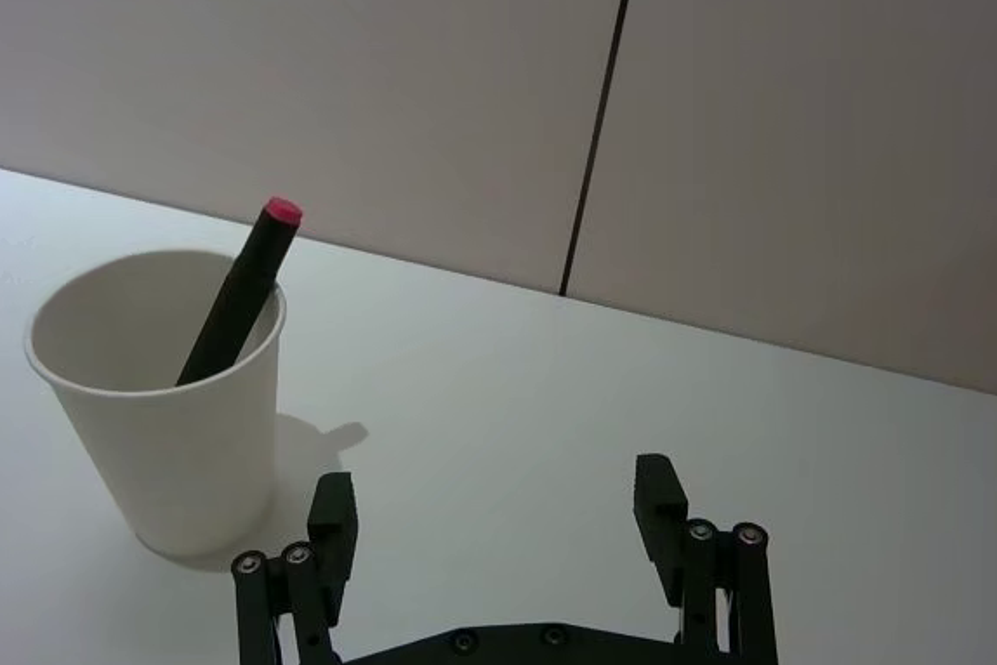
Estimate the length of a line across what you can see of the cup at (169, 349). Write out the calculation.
Real size ~ 13.3 cm
Endpoints: (114, 260), (266, 507)
Size in pixels = sqrt((266 - 114)**2 + (507 - 260)**2) = 290 px
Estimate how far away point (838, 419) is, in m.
0.425
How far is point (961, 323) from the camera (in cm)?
42.0
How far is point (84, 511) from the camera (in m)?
0.323
